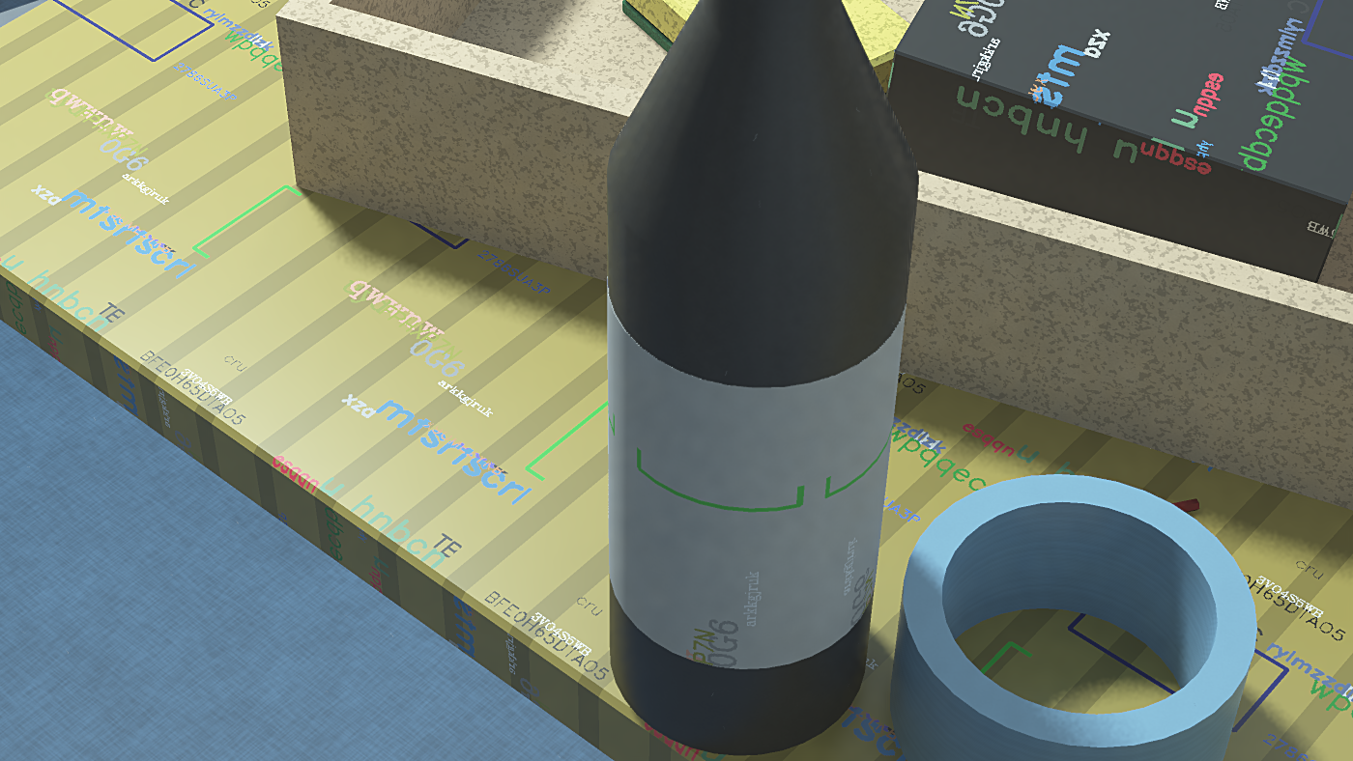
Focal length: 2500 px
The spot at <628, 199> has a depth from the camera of 59.4cm.
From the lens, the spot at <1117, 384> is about 78.9cm away.
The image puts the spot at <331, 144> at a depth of 86.3cm.
